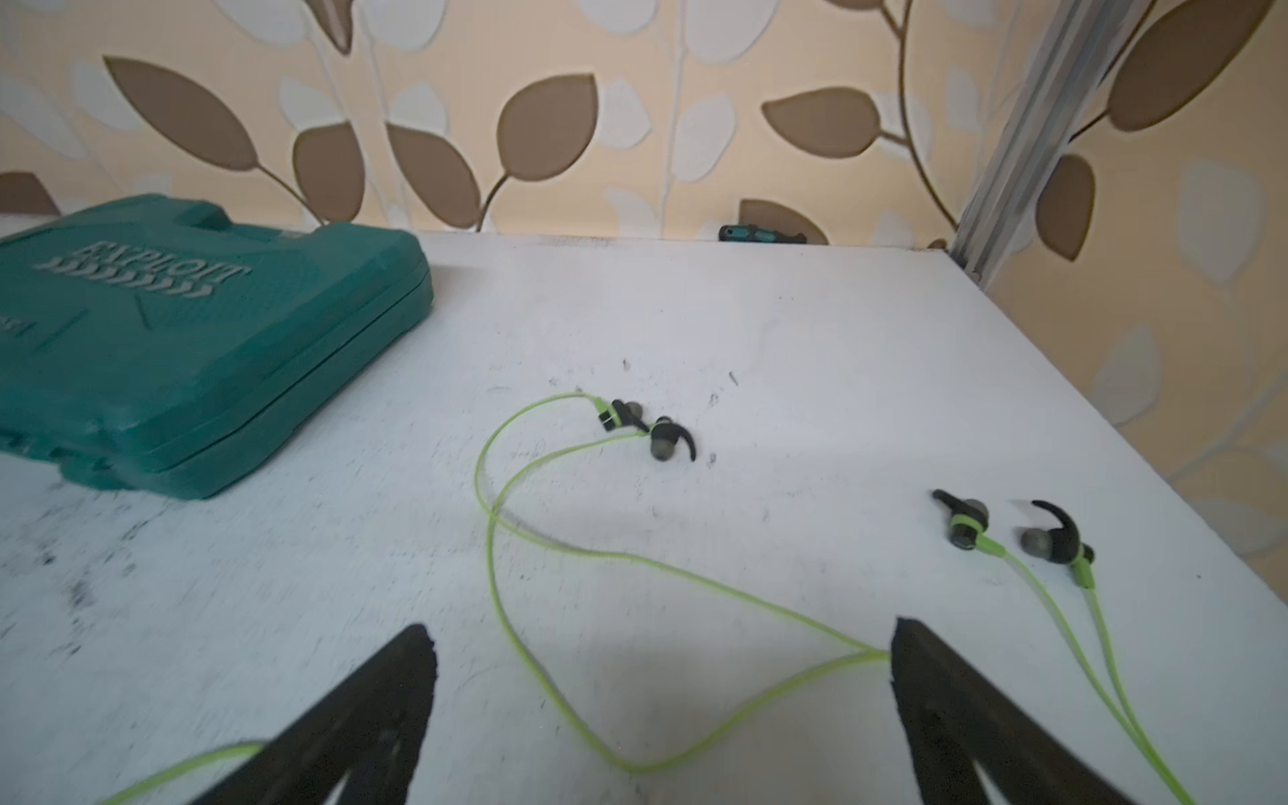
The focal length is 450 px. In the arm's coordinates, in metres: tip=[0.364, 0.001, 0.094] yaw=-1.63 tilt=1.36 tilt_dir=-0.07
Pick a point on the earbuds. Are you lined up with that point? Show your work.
Earbuds: pixel (665, 441)
Where the gripper would land if it went straight down: (649, 776)
Gap right in the image: about 0.007 m
Gap up in the image: about 0.134 m
Image right, in the arm's axes = (cos(yaw), sin(yaw)) = (cos(-1.63), sin(-1.63)) = (-0.059, -0.998)
Image up, in the arm's axes = (-sin(yaw), cos(yaw)) = (0.998, -0.059)
Move = gap right * image right + gap up * image up = 0.007 * (-0.059, -0.998) + 0.134 * (0.998, -0.059) = (0.133, -0.015) m
Goal = tip + move = (0.364, 0.001) + (0.133, -0.015) = (0.497, -0.014) m
Distance to move = sqrt(0.133^2 + (-0.015)^2) = 0.134 m
Lined up (within 0.02 m)? 0.134 >= 0.02, so no
